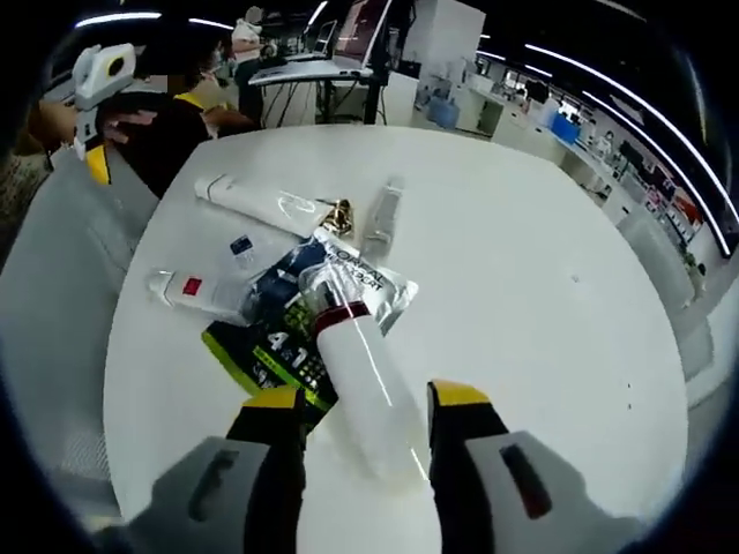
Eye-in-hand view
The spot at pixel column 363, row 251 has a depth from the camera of 23.8 centimeters.
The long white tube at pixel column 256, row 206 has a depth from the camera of 23.9 centimeters.
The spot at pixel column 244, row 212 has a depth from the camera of 24.6 centimeters.
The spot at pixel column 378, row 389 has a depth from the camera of 13.6 centimeters.
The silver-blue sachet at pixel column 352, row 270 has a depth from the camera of 21.9 centimeters.
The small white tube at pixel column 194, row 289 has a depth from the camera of 15.3 centimeters.
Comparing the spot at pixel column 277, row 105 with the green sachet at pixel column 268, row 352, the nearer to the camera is the green sachet at pixel column 268, row 352.
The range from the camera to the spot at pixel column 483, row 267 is 24.8 centimeters.
